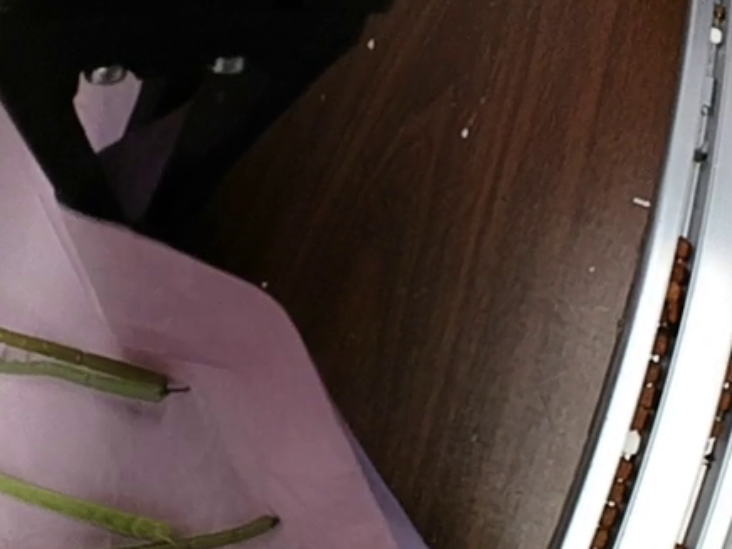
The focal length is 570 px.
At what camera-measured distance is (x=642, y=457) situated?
0.164 meters

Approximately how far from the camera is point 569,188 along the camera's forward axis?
0.190 metres

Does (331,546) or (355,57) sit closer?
(331,546)

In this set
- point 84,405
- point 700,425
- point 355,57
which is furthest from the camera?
point 355,57

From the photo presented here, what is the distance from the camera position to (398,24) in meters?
0.216

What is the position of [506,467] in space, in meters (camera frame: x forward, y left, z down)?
(0.168, -0.044, 0.061)

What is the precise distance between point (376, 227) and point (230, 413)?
0.080 metres

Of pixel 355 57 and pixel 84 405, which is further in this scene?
pixel 355 57

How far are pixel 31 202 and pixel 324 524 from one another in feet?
0.566

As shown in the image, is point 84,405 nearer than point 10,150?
Yes

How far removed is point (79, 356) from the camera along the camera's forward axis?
0.191 m

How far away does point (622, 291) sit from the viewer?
17.8 cm

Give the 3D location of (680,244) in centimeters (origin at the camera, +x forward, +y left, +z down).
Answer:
(18.1, -11.2, -1.2)

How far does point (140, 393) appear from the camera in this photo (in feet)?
0.609

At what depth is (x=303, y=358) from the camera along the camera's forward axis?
0.178m

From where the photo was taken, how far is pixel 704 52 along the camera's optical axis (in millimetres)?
200

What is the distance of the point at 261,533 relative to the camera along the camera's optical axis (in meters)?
0.169

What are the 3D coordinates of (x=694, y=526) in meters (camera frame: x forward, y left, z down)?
(0.155, -0.110, 0.085)

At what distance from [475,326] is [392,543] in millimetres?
75

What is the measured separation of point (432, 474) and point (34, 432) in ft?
0.495

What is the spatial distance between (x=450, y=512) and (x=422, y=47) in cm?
17.1

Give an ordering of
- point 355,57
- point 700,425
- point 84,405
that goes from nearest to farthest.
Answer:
1. point 700,425
2. point 84,405
3. point 355,57

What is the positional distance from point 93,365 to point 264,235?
0.260 ft
